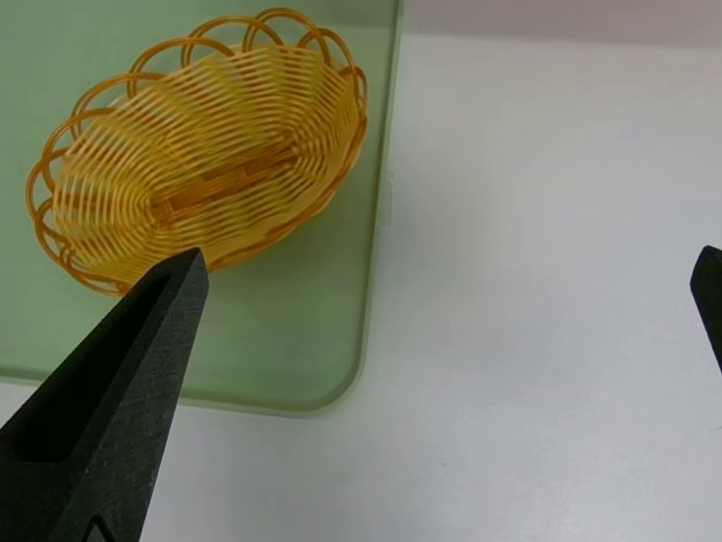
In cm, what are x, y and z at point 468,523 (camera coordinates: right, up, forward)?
(5.7, -13.4, 32.9)

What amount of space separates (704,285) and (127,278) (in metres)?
0.283

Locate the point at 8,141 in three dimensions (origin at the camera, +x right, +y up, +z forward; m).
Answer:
(-0.212, 0.077, 0.396)

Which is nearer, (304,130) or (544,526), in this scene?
(544,526)

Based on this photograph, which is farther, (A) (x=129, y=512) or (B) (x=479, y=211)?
(B) (x=479, y=211)

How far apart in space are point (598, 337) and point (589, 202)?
0.075 metres

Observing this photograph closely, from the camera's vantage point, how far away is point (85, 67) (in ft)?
1.301

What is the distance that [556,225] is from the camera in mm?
349

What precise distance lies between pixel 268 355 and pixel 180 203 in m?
0.097

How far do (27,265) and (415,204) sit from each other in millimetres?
230

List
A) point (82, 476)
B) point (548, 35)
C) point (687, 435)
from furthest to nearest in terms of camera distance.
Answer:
1. point (548, 35)
2. point (687, 435)
3. point (82, 476)

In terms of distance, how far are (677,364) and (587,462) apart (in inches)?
2.80

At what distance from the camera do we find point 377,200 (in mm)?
362

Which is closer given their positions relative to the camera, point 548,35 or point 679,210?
point 679,210

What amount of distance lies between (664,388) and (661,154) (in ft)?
0.422

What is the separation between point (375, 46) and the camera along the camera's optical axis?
375 mm

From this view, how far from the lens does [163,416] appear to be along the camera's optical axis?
0.099 metres

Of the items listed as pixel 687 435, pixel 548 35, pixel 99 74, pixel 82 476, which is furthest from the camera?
pixel 99 74

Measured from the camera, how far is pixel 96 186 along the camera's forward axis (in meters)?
0.350

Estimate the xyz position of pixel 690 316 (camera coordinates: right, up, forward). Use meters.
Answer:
(0.177, -0.024, 0.332)

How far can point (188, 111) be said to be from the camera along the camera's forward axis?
0.353 metres

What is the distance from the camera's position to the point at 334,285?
1.175 ft

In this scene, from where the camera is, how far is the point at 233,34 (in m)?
0.386
